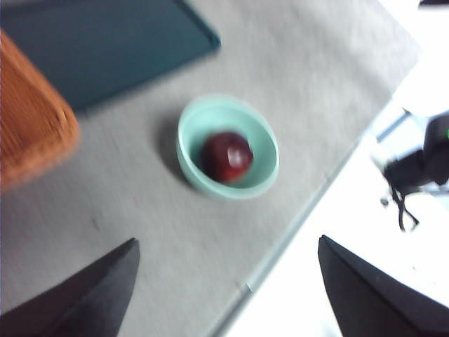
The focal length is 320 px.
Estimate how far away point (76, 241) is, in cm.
29.5
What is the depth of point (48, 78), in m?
0.341
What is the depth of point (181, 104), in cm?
41.2
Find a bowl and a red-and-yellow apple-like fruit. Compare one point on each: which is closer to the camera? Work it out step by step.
Bowl: at (209, 115), depth ≈ 38.1 cm
Red-and-yellow apple-like fruit: at (226, 154), depth ≈ 34.5 cm
Depths: 34.5 < 38.1
Closer to the camera: red-and-yellow apple-like fruit
